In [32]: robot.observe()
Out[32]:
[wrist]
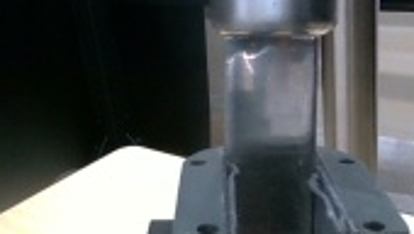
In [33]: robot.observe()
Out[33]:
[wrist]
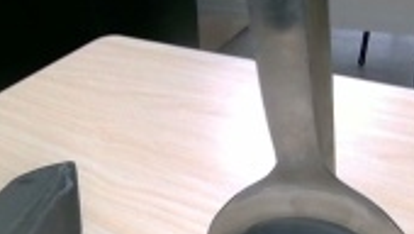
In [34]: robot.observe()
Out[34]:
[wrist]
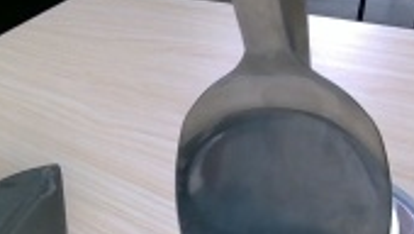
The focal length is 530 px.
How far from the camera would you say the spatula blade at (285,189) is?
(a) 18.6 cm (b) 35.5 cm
(a)
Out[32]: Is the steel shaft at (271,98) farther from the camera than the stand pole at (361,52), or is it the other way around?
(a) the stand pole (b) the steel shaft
(a)
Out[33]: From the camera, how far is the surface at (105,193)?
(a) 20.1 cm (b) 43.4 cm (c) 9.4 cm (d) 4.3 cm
(b)
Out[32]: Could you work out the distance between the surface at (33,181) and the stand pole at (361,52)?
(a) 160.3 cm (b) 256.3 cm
(a)
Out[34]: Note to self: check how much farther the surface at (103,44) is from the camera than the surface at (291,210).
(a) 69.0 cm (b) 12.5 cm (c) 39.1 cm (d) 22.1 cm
(c)
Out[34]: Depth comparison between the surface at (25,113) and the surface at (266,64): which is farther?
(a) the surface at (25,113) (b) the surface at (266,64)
(a)
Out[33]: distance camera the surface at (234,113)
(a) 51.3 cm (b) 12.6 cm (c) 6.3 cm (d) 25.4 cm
(a)
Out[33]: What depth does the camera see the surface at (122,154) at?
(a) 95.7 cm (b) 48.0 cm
(b)
